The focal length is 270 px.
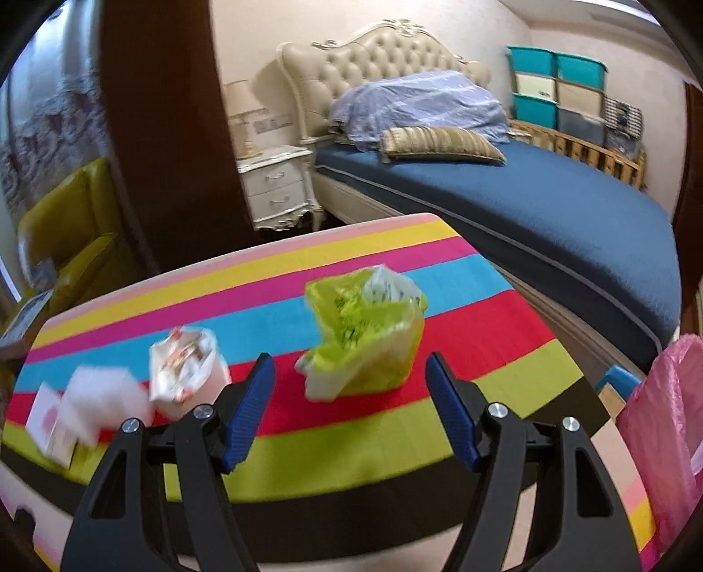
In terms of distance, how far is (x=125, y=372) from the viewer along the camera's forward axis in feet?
0.44

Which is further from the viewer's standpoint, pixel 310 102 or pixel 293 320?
pixel 310 102

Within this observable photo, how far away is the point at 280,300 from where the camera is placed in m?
0.25

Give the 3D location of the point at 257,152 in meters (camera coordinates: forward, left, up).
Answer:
(1.450, 0.573, 0.850)

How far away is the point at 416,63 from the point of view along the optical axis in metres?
1.50

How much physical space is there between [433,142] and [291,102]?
3.413ft

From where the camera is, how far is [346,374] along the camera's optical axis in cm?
11.7

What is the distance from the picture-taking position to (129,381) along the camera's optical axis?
136mm

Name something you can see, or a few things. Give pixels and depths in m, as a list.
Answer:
- green bag (365, 339): 0.110 m

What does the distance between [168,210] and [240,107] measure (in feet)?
3.58

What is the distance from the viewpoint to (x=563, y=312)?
0.55 m

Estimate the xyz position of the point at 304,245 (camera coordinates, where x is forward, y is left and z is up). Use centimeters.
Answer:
(32.2, 5.6, 5.4)

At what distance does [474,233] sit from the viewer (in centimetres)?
77.3

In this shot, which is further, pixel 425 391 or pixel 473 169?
pixel 473 169

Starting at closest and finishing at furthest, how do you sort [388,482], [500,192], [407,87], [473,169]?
[388,482], [500,192], [473,169], [407,87]

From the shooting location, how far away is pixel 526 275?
64.6 centimetres

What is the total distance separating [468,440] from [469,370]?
0.12 meters

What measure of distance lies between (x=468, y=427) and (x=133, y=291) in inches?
16.53
